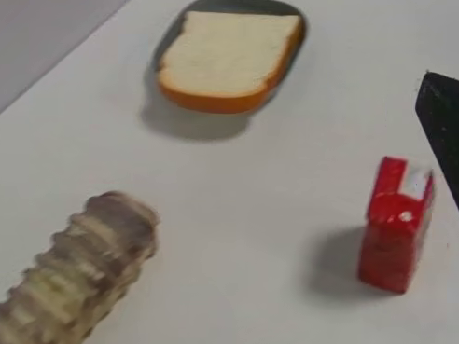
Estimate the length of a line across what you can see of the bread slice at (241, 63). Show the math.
True size ≈ 10.9 cm
Edges: (161, 60), (286, 65)
Apparent size = sqrt((286 - 161)^2 + (65 - 60)^2) = 125 px
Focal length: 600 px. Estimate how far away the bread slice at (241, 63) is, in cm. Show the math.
Depth = focal length * true size / apparent size = 600 * 10.9 / 125 = 52.3 cm
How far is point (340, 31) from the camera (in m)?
0.578
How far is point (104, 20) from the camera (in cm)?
66.2
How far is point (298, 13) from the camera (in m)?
0.565
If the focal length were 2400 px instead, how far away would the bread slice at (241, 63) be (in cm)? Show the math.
Depth = focal length * true size / apparent size = 2400 * 10.9 / 125 = 209.3 cm
